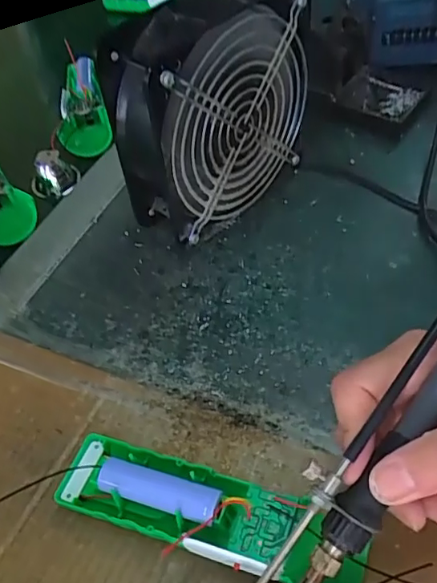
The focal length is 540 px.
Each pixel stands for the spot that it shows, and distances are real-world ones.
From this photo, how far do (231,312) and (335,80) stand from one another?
218 millimetres

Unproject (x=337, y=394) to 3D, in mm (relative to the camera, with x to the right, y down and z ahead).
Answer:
(53, 45, 231)

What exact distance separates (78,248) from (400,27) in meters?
0.306

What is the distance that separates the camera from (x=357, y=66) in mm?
466

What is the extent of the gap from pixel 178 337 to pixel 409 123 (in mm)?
281

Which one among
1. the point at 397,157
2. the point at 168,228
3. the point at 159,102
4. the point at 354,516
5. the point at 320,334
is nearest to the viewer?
the point at 354,516

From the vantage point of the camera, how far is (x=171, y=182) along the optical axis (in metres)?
0.342

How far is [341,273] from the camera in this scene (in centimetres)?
39.0

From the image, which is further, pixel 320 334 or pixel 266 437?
pixel 320 334

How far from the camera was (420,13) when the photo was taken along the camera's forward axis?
423mm

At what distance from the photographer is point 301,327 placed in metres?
0.363

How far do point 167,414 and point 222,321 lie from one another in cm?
8.1

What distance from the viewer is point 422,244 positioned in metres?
0.392

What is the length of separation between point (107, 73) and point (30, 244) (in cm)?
14.7

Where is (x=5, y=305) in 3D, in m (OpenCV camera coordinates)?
(-0.148, 0.011, 0.377)

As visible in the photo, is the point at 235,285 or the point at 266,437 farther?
the point at 235,285

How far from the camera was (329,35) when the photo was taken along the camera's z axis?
419 mm

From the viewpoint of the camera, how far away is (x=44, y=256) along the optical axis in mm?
405

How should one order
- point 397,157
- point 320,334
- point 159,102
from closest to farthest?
point 159,102 < point 320,334 < point 397,157

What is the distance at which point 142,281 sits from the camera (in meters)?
0.391

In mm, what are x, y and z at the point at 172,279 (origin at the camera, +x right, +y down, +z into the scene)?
(-33, -8, 392)

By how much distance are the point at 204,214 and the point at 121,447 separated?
17.7 cm

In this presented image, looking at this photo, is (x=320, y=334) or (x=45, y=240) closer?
(x=320, y=334)
